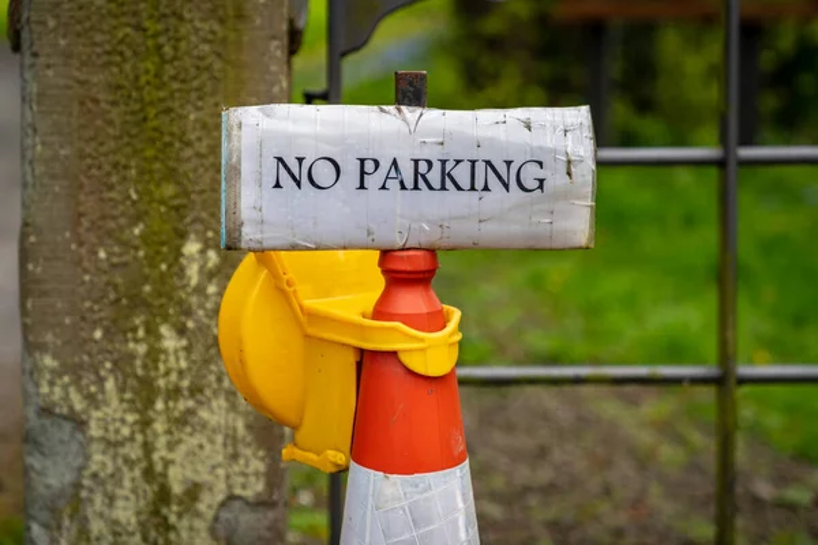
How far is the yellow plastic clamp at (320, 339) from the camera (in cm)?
274.4
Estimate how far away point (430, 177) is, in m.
2.590
